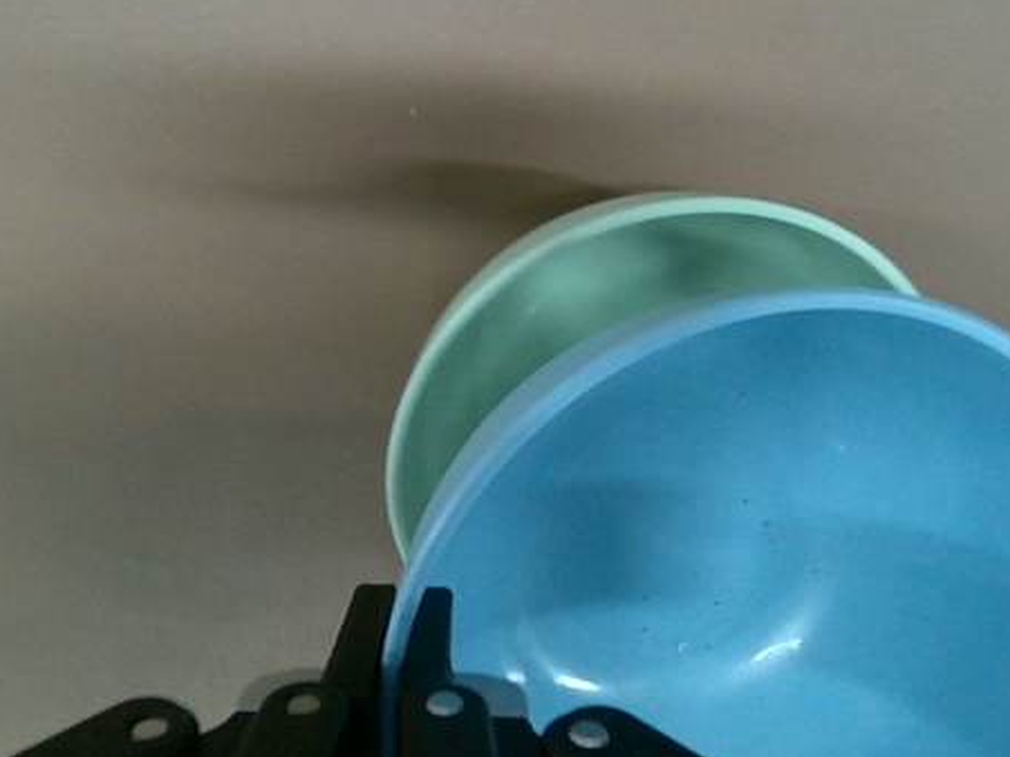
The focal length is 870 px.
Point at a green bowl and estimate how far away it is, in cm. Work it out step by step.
Location: (601, 274)
Edges: (390, 437), (814, 215)
Apparent span = sqrt((814 - 390)^2 + (437 - 215)^2) = 479 px
True span ≈ 11.2 cm
Depth = focal length * true span / apparent span = 870 * 11.2 / 479 = 20.3 cm
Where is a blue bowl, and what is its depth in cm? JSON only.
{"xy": [805, 574], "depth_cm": 19.1}
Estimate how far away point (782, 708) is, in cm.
19.0
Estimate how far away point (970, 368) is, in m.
0.158
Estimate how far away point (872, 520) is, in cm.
18.3
